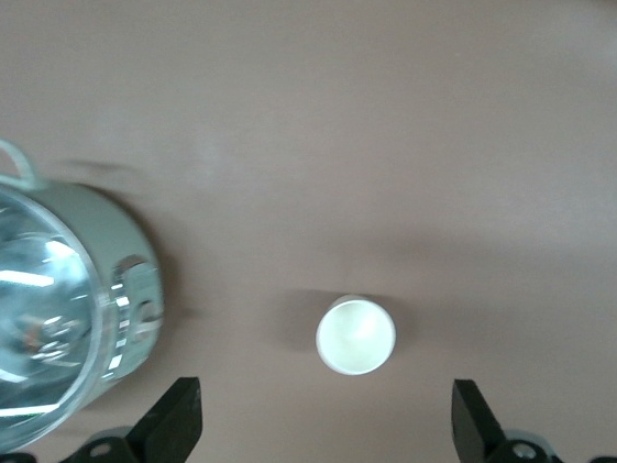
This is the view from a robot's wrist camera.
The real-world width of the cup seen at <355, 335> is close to 8 cm.
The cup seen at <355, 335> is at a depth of 45 cm.
